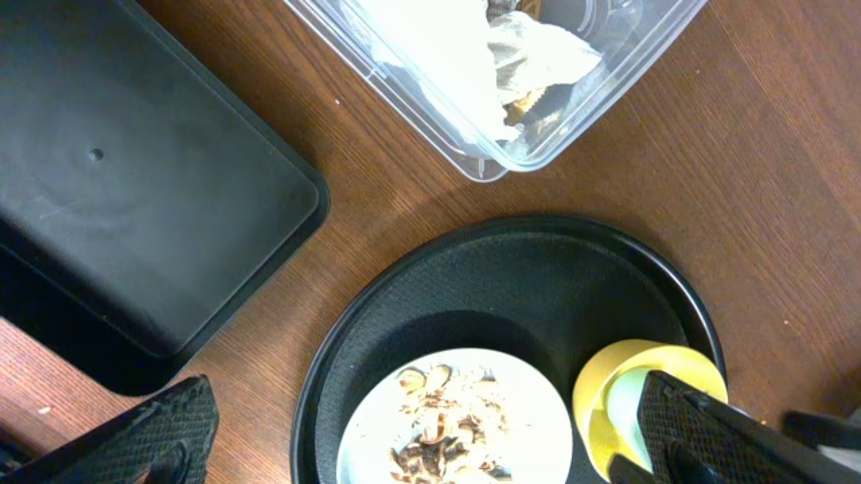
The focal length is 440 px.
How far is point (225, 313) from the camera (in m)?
0.305
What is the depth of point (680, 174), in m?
0.361
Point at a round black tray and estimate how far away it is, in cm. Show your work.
Location: (536, 288)
Edge pixels: (306, 381), (680, 277)
Apparent size = √((680 − 306)² + (381 − 277)²) = 388 px
Actual size ≈ 30.4 cm
Depth = focal length × actual size / apparent size = 440 × 30.4 / 388 = 34.5 cm
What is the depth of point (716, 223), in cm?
37.4
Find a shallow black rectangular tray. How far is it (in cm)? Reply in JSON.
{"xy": [166, 202], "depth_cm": 29.2}
